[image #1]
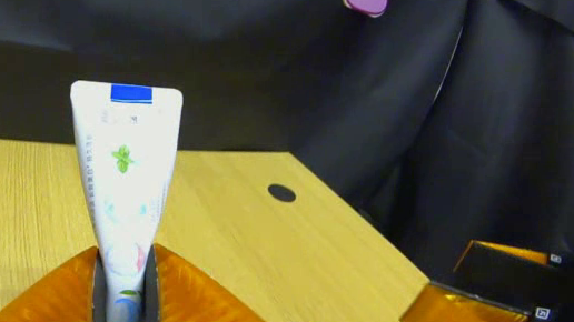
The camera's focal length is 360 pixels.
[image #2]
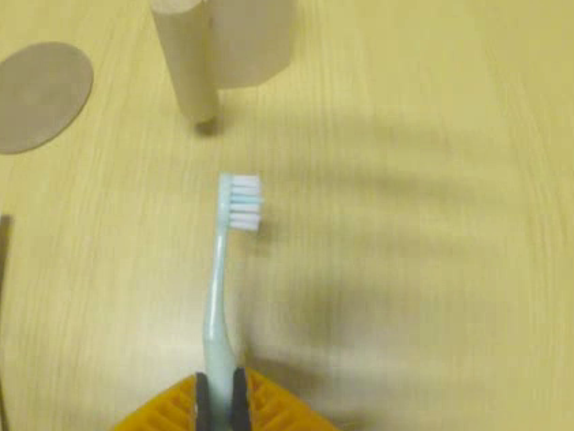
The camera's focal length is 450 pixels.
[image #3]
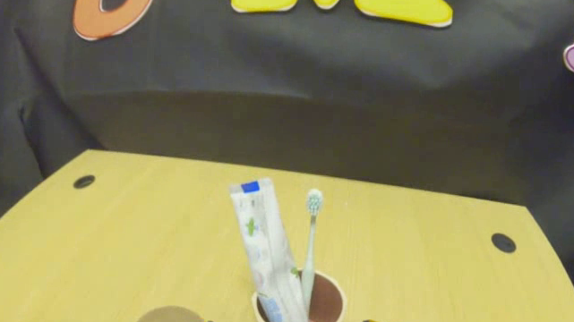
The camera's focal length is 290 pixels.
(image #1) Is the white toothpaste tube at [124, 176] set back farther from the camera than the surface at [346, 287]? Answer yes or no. No
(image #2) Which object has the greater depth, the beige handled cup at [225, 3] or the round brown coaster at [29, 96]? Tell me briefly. The round brown coaster, I'd say.
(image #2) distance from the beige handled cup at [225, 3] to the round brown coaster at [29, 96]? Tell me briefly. roughly 15 cm
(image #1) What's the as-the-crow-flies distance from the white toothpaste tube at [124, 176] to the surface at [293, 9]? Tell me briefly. I get 50 cm.
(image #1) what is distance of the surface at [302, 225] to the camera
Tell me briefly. About 53 cm from the camera.
